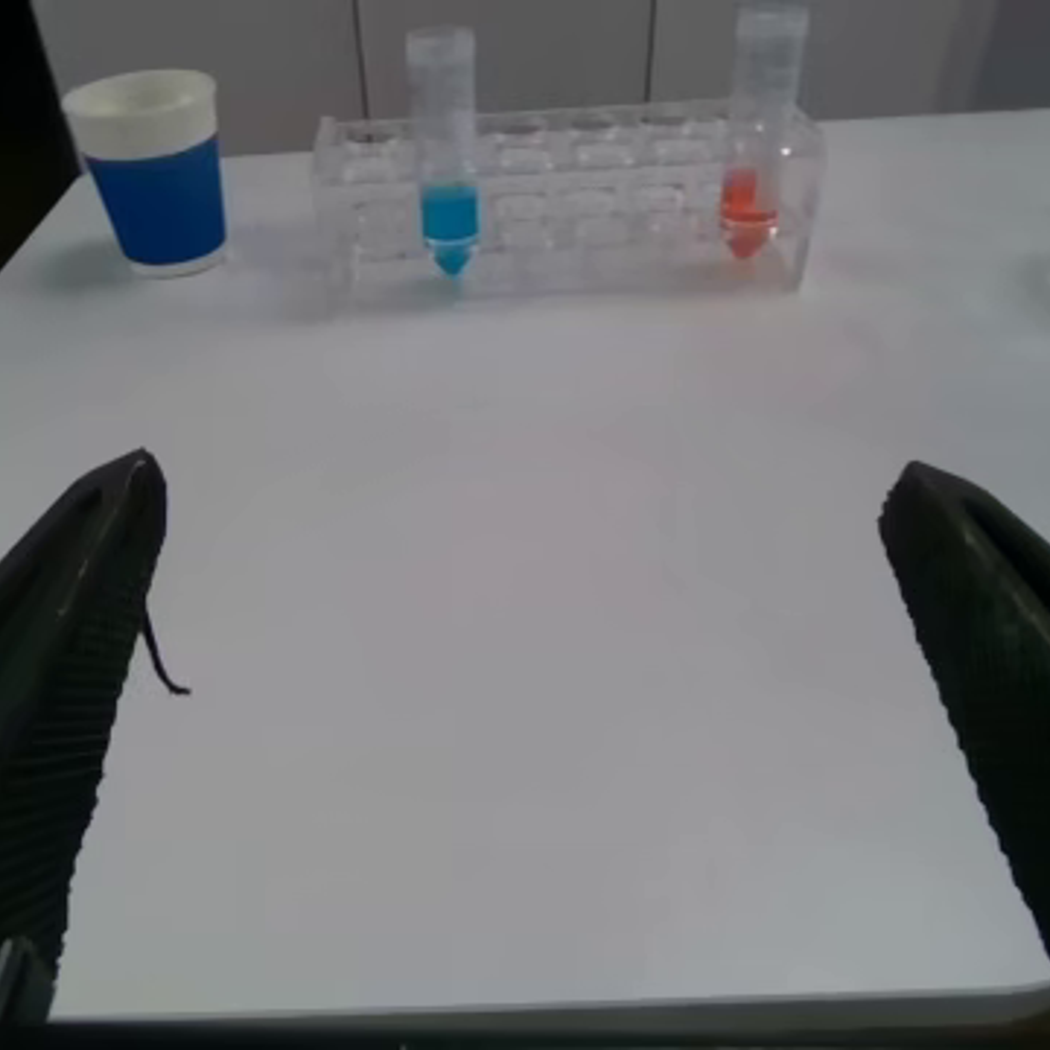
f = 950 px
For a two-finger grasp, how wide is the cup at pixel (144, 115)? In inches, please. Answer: Around 2.4 in, I'd say.
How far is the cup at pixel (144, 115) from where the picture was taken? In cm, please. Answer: Maybe 45.5 cm.
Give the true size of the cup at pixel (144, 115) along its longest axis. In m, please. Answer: close to 0.105 m
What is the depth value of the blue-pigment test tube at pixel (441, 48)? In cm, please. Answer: 41.4 cm or so.
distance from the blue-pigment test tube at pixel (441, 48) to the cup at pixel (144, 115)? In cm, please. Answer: It comes to 15.0 cm.
